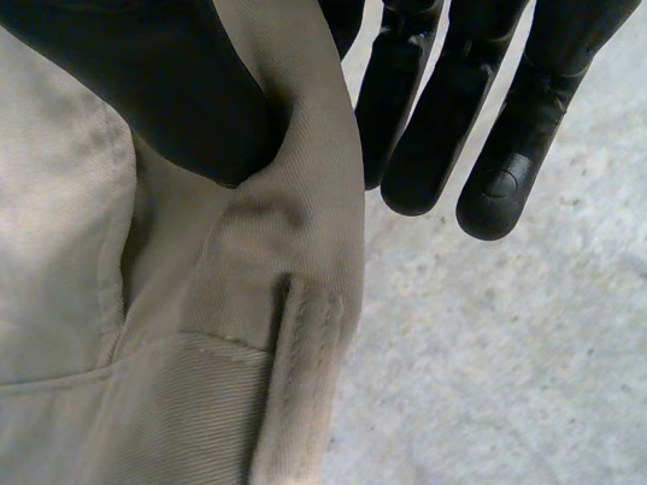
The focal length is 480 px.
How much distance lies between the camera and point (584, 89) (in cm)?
64.6

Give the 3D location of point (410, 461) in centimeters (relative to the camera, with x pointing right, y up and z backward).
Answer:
(12.4, -31.2, -68.0)

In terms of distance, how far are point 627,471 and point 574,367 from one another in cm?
13.3

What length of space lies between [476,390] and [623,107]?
44.1 cm

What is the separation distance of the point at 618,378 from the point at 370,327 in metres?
0.336

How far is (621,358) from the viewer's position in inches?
23.42

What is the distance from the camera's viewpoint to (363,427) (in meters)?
0.713

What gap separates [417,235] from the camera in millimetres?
718

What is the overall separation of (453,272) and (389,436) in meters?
0.256

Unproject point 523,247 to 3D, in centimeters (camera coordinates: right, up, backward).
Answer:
(28.2, -0.7, -65.7)

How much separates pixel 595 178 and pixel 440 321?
0.293 meters

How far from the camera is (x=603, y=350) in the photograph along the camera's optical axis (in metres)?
0.604

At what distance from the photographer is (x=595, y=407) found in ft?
1.966

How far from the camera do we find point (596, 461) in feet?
1.941

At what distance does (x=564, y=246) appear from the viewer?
2.088ft

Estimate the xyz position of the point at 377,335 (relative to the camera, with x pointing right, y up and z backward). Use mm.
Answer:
(82, -140, -723)

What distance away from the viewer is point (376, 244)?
2.434ft

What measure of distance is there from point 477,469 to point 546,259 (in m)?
0.303
